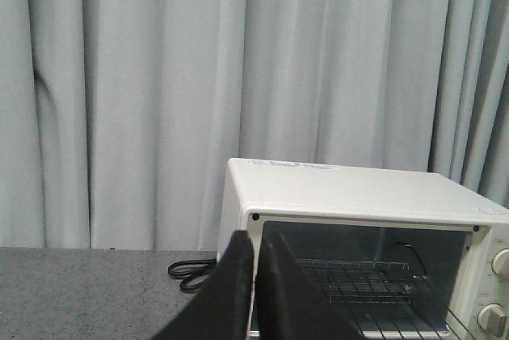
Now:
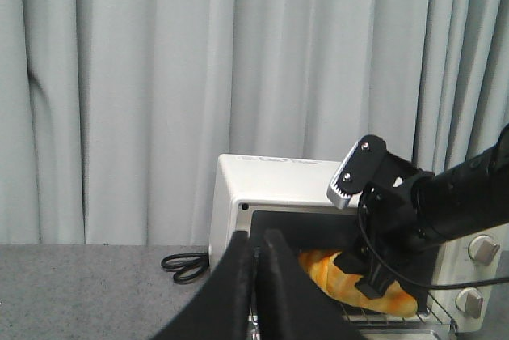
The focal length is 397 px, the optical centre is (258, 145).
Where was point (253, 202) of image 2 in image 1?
[264, 212]
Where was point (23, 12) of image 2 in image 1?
[29, 10]
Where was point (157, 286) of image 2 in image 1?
[164, 294]
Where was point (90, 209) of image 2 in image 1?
[96, 213]
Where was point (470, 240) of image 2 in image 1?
[494, 255]
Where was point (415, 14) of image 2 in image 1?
[435, 13]
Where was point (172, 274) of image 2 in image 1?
[179, 281]
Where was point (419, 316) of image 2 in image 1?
[438, 333]
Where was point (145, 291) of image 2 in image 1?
[151, 299]
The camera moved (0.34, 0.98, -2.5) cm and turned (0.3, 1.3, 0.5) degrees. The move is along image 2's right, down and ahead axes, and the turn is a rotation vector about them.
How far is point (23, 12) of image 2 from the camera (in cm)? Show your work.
Match in image 1: (29, 10)
Lens distortion: small
With the camera's turn undone = (29, 10) rotated by (-0.3, -1.3, -0.5) degrees = (16, 13)
Shift in x = 16 - 23 = -7 px, too small to triangulate
Depth by eye ≈ 63.5 cm
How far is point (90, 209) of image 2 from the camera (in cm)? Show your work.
Match in image 1: (96, 213)
Lens distortion: small
With the camera's turn undone = (96, 213) rotated by (-0.3, -1.3, -0.5) degrees = (86, 217)
Shift in y = 217 - 209 = 8 px, too small to triangulate
Depth by eye ≈ 69.7 cm
